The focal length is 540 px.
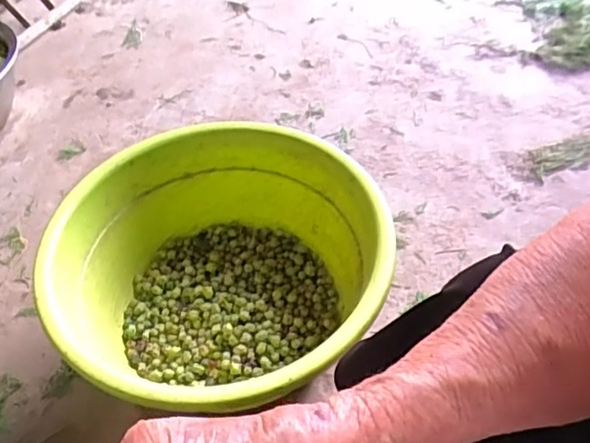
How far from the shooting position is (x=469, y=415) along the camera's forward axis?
0.757ft

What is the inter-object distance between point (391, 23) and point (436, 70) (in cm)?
22.9

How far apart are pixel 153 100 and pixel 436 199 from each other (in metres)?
0.662

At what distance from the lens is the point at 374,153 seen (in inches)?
41.99

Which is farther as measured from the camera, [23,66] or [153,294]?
[23,66]

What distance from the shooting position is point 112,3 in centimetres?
152.8

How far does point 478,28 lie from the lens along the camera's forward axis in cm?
134.5

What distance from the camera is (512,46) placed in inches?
50.58

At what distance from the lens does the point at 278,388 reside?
0.567 metres

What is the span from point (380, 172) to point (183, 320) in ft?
1.526

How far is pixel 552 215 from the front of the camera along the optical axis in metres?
0.942

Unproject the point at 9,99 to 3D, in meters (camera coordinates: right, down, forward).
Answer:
(-0.645, -0.276, 1.189)

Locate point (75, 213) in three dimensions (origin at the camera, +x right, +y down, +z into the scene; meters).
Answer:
(-0.308, -0.011, 0.744)

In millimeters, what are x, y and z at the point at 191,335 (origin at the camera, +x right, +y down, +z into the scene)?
(-153, 167, 789)

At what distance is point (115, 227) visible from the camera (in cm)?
82.7

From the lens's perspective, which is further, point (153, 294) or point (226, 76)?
point (226, 76)

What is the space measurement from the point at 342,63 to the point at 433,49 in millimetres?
225

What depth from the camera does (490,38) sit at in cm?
129.5

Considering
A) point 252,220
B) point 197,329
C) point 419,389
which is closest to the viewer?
point 419,389

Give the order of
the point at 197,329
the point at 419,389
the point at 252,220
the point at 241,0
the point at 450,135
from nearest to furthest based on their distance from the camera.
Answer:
the point at 419,389 < the point at 197,329 < the point at 252,220 < the point at 450,135 < the point at 241,0

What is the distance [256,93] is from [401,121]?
32.0cm

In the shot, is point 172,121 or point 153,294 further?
point 172,121

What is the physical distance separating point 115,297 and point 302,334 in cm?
29.3
